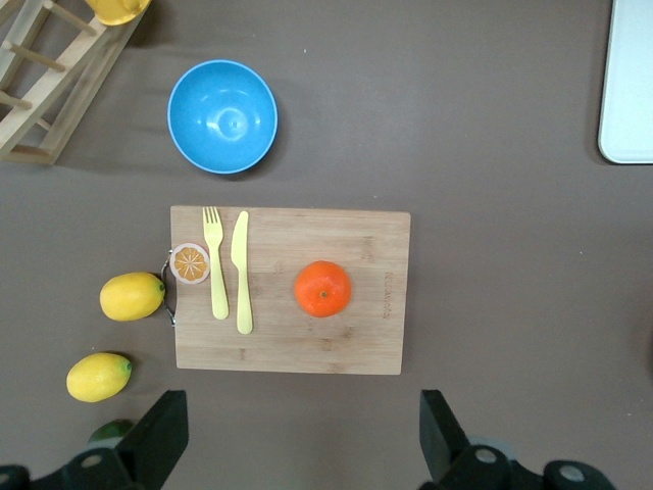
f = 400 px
Query: If you removed whichever of the orange at x=322, y=285 or the fork at x=214, y=234 is further left in the image, which would remain?
Result: the orange
Query: For a viewer looking at a mirror reflection of this photo, which item sits on the left-hand side, the orange at x=322, y=285 or the fork at x=214, y=234?
Result: the orange
